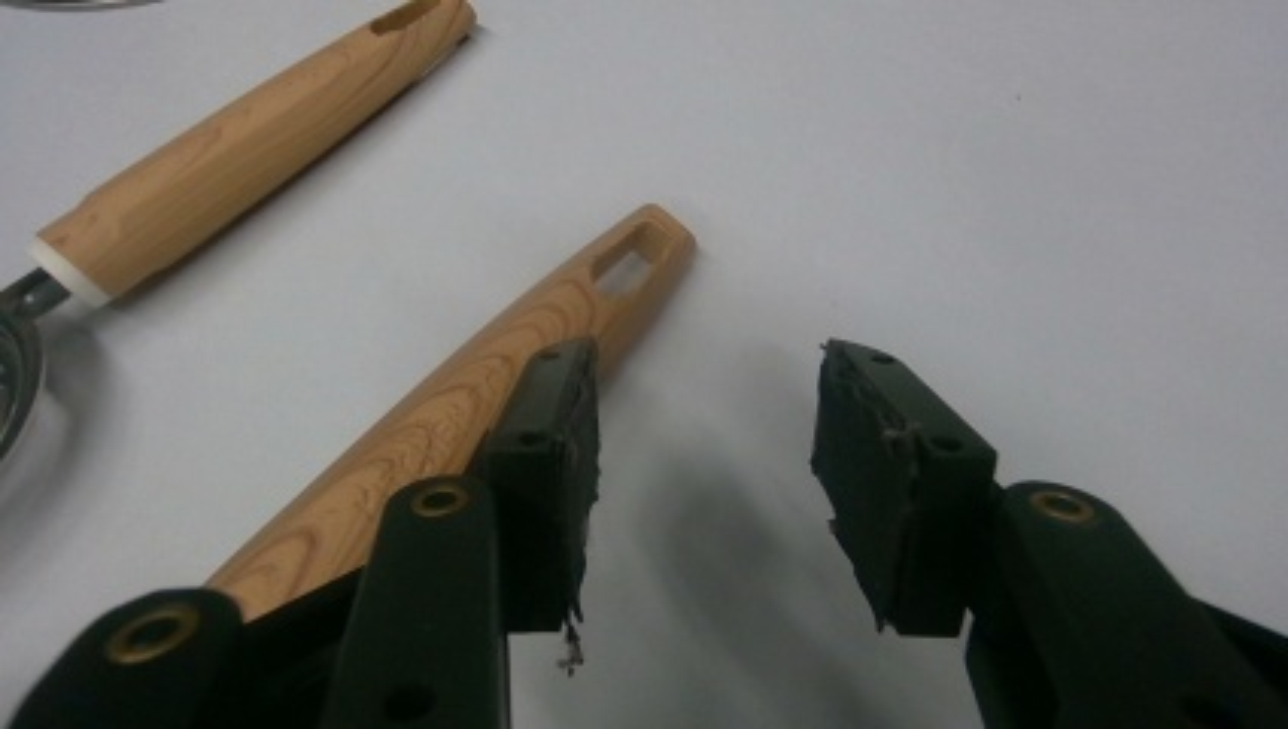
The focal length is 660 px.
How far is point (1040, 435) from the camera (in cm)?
13.1
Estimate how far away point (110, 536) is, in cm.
12.6
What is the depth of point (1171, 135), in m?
0.169
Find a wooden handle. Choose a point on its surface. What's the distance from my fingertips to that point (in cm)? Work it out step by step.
Where the fingertips would meet: at (695, 402), depth ≈ 11.2 cm
Wooden handle: at (153, 214), depth ≈ 14.3 cm
Ahead = object depth − fingertip depth = 14.3 − 11.2 = 3.1 cm
Right of the fingertips ≈ -11.5 cm
Down from the fingertips ≈ -3.9 cm
Distance = √(ahead² + right² + down²) = √(3.1² + (-11.5)² + (-3.9)²) = 12.5 cm
